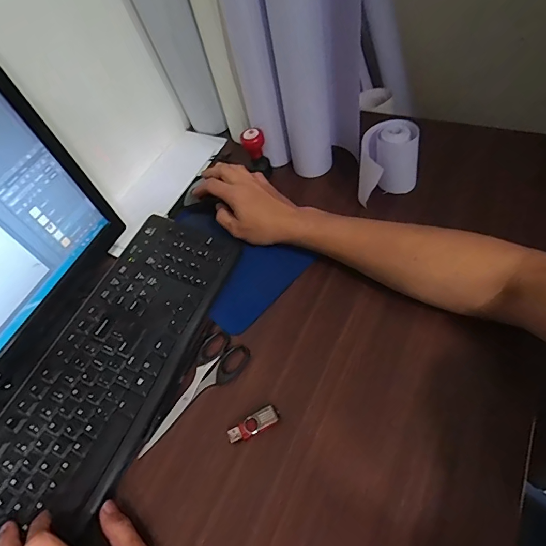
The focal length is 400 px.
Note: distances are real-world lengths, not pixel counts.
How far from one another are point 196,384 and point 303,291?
6.49 inches

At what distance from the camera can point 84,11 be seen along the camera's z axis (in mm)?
523

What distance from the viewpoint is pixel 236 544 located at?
0.358 meters

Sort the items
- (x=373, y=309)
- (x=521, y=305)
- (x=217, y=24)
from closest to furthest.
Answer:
(x=521, y=305) < (x=373, y=309) < (x=217, y=24)

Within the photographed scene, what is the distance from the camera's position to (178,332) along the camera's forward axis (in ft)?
1.531

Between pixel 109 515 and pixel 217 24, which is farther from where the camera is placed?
pixel 217 24

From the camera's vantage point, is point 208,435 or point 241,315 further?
point 241,315

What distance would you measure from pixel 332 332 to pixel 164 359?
0.193 m

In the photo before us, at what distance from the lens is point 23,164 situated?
0.375 metres

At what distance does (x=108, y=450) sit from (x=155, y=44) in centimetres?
55.4

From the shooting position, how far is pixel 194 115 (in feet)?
2.283

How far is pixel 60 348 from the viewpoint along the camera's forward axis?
46.5cm

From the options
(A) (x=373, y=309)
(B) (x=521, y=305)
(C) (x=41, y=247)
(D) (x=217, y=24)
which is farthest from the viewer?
(D) (x=217, y=24)

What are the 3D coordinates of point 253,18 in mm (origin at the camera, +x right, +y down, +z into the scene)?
(-23, -289, 451)

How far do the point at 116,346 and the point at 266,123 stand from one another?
14.35 inches

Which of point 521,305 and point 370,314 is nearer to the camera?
point 521,305

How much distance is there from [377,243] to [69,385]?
1.245 feet

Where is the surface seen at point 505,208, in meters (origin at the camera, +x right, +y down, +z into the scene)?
(0.331, -0.092, 0.564)

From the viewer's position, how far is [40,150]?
1.267 feet

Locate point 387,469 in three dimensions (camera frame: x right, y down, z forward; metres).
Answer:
(0.107, 0.185, 0.373)

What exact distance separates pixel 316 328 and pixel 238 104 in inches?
14.75

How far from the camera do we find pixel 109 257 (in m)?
0.568

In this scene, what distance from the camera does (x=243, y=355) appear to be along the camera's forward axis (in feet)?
1.496
